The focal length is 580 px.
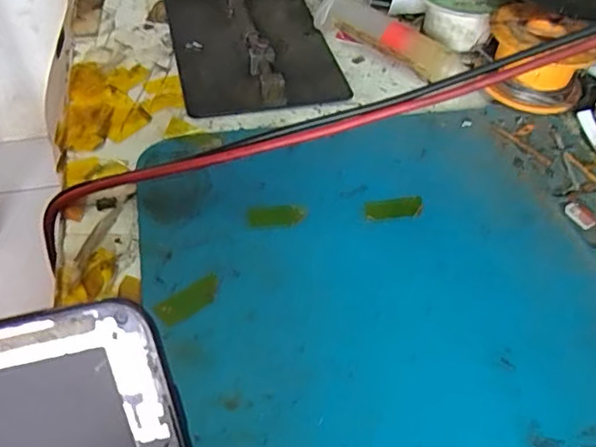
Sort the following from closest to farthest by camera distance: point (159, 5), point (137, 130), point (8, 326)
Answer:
point (8, 326)
point (137, 130)
point (159, 5)

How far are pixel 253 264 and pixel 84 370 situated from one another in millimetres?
92

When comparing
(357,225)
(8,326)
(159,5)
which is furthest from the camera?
(159,5)

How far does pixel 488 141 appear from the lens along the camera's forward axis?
25.9 cm

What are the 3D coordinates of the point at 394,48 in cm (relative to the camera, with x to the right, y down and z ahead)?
(5.0, -9.0, 29.3)

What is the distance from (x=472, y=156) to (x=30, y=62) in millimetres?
1464

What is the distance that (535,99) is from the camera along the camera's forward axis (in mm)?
272

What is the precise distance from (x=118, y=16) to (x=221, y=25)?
0.190 feet

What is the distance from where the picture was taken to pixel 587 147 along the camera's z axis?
0.852 ft

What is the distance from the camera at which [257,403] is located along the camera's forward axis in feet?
0.568

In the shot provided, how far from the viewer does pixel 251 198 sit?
228 millimetres

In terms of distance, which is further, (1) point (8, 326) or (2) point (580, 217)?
(2) point (580, 217)

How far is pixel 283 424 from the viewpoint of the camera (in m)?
0.170

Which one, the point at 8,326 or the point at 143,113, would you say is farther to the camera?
the point at 143,113

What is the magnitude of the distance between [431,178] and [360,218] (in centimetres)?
3.8

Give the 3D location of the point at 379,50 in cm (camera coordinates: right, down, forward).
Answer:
(4.3, -9.1, 29.8)

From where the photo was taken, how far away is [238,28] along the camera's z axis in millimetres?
306

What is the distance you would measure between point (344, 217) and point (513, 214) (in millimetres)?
69

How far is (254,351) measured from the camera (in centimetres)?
18.6

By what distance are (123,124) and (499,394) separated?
0.187 meters

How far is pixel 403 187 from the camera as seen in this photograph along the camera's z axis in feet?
0.782

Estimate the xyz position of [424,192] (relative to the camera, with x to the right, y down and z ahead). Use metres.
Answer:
(0.052, -0.013, 0.236)

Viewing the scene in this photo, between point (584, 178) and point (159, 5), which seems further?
point (159, 5)
